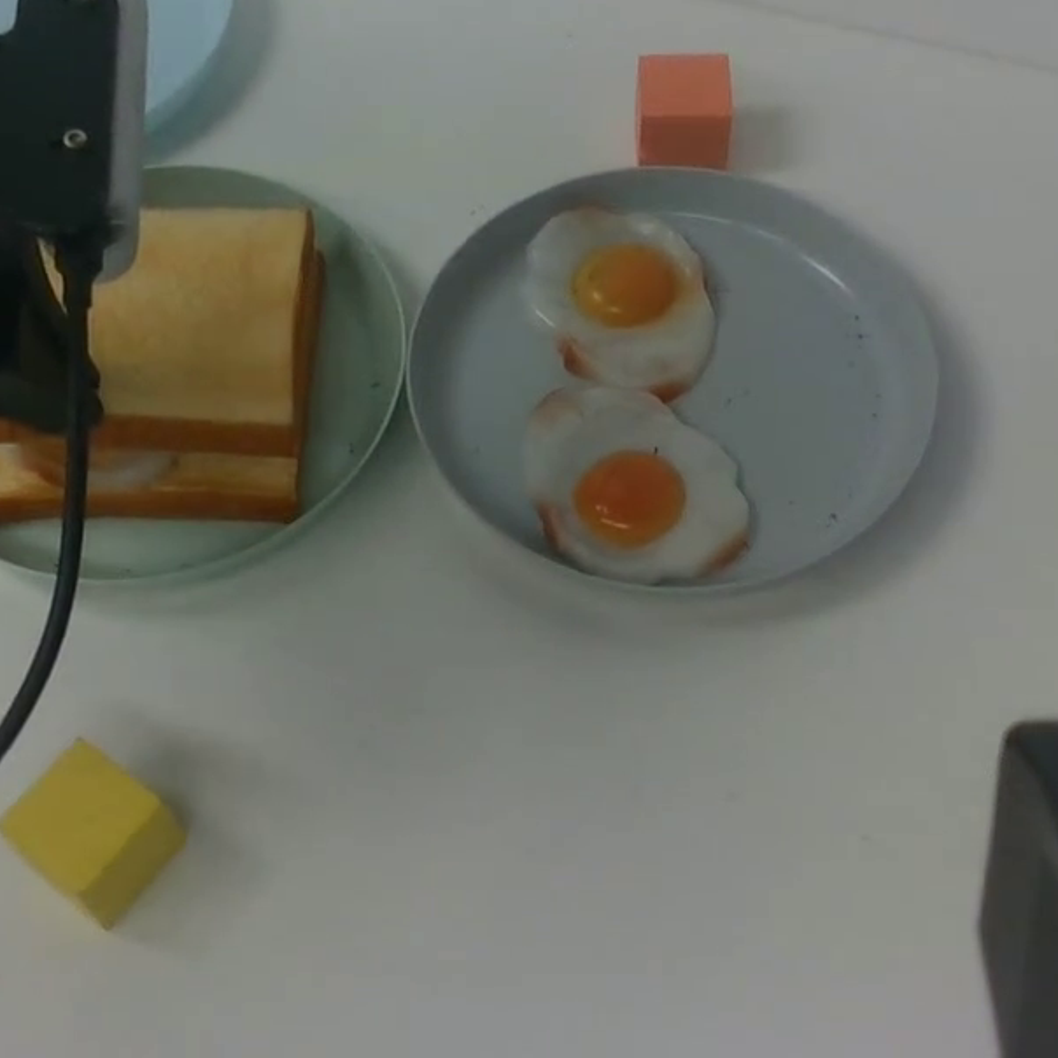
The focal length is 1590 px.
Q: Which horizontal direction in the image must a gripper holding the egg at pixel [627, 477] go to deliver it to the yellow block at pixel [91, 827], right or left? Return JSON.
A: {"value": "left"}
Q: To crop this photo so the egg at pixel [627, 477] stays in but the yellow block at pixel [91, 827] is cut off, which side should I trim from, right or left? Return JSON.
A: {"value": "left"}
